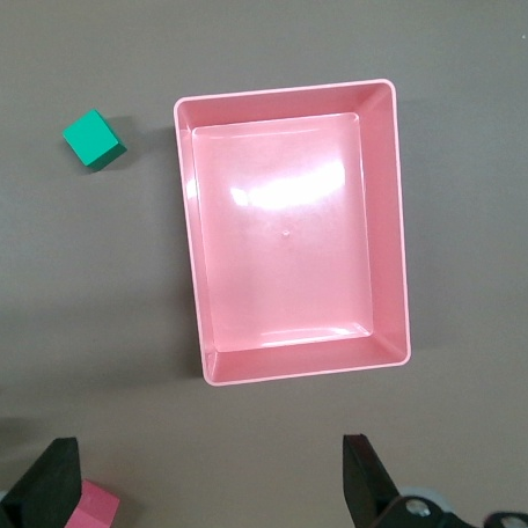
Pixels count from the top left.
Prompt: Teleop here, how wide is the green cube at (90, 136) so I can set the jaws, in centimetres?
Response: 5.1 cm.

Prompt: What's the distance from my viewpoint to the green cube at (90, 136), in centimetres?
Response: 52.4 cm.

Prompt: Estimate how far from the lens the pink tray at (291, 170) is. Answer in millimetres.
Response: 582 mm.

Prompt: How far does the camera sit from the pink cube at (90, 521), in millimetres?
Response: 572 mm.

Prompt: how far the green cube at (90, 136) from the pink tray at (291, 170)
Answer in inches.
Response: 9.8 in.

